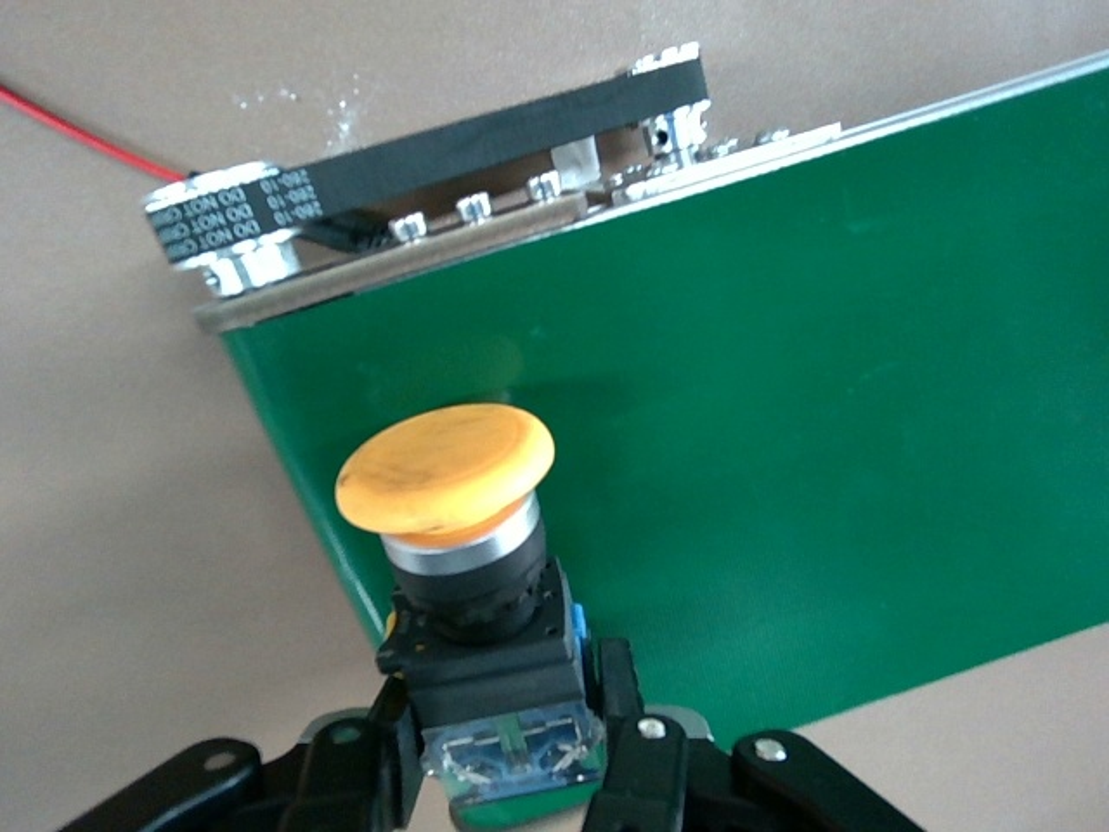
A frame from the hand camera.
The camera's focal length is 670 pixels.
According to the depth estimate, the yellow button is 11cm from the camera.
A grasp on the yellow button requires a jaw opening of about 4cm.
